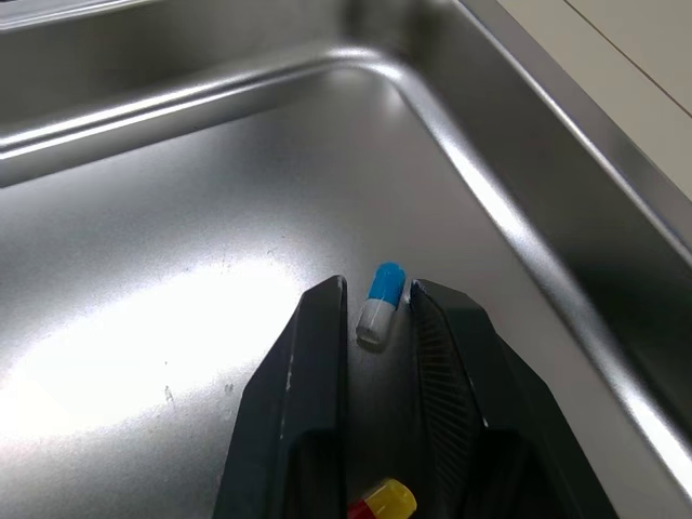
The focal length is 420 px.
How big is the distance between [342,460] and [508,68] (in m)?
0.10

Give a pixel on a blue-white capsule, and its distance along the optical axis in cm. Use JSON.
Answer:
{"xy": [381, 305], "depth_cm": 10.1}

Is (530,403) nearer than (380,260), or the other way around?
(530,403)

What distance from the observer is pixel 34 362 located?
0.09 metres

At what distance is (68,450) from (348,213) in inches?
3.30

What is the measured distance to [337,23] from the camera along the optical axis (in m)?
0.14

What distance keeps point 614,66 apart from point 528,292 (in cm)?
11.1

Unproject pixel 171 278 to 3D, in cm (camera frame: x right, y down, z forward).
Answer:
(-4.3, 0.4, 10.4)

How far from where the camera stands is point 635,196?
0.09 m

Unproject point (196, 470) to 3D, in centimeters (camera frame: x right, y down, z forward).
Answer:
(-3.1, 4.3, 8.6)

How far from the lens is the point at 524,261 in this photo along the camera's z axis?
11.1 centimetres

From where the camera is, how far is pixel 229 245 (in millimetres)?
109

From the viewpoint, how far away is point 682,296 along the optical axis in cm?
8.7

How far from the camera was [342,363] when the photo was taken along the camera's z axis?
68mm

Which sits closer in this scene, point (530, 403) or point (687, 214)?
point (530, 403)

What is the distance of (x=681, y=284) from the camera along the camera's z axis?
0.09 metres

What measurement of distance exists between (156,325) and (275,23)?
0.319 feet

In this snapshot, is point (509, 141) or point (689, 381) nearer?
point (689, 381)
